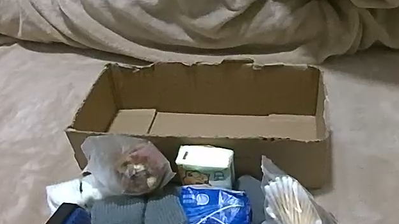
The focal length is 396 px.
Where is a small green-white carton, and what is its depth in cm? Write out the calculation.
Pixel: (205, 166)
Opposite edges: (174, 162), (235, 168)
Apparent span = √((235 − 174)² + (168 − 162)²) = 61 px
Physical span ≈ 5.2 cm
Depth = focal length × physical span ÷ apparent span = 396 × 5.2 ÷ 61 = 33.8 cm
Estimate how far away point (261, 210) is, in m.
0.326
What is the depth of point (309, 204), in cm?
29.1
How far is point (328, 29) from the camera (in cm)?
55.6
